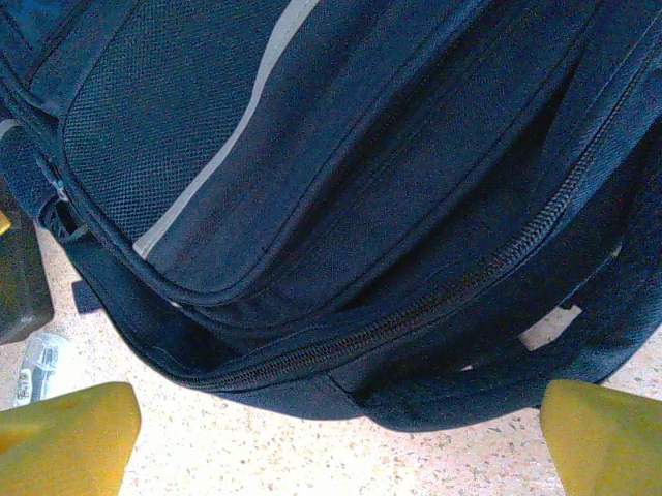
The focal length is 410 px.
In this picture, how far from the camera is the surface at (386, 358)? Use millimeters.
144 millimeters, roughly.
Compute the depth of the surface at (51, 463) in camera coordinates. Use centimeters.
About 6.7 centimeters.
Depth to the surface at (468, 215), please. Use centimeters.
I'd say 14.3 centimeters.
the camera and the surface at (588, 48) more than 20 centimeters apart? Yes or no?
no
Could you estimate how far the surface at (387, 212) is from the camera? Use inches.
Around 5.8 inches.
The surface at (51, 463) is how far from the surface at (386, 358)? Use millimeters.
Roughly 102 millimeters.
